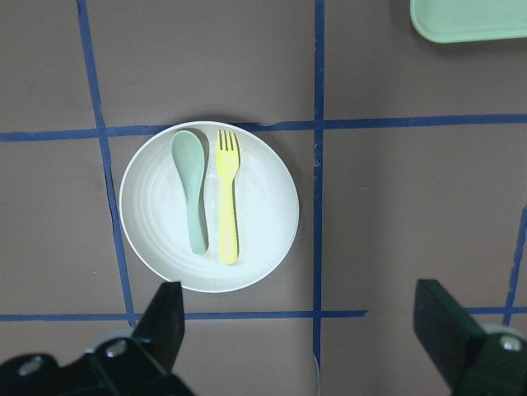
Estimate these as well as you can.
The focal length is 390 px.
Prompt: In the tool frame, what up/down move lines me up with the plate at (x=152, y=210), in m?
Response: 0.038 m down

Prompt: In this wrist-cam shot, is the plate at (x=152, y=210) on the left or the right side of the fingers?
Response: Left

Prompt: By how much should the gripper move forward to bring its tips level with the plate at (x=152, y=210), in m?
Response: 0.285 m

